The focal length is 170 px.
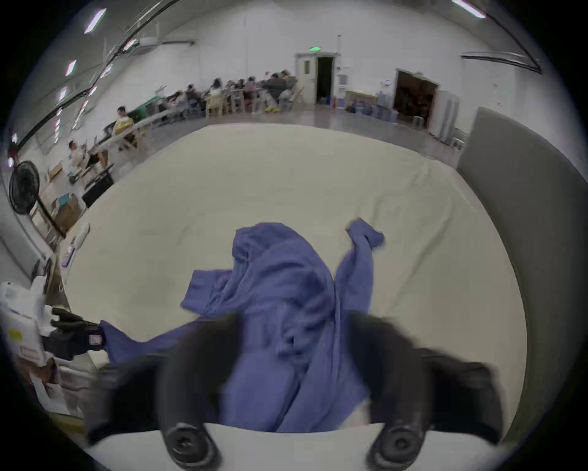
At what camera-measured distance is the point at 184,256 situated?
0.33 metres

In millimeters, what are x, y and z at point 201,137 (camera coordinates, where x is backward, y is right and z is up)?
(-949, -626, 663)

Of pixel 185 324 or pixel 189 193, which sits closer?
pixel 185 324

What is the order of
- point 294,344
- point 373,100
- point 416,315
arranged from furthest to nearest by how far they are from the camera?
1. point 373,100
2. point 416,315
3. point 294,344

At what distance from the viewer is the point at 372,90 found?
4139mm

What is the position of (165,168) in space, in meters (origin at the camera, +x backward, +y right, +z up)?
(-0.652, -0.624, 0.327)

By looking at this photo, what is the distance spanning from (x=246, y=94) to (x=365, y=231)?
5764mm

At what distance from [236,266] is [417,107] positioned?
7814 millimetres

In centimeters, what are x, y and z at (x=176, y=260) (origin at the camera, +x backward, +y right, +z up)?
(-32.6, -26.0, -5.5)

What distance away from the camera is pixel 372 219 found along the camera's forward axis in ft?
1.36

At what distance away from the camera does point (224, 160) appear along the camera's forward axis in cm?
64.4

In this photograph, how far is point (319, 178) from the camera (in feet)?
1.75

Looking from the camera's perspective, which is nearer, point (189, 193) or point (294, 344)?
point (294, 344)

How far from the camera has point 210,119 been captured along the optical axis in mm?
3933

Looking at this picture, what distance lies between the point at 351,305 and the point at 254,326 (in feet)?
0.52

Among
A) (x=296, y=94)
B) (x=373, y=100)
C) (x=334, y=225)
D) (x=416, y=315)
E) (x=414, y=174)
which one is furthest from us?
(x=296, y=94)

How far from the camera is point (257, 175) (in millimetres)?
549

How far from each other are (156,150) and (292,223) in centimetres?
400.4

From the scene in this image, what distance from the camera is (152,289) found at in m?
0.28

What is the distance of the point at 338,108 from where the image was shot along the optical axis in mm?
4899

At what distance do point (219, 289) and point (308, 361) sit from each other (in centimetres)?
19.3

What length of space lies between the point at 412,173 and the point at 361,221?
1.591ft
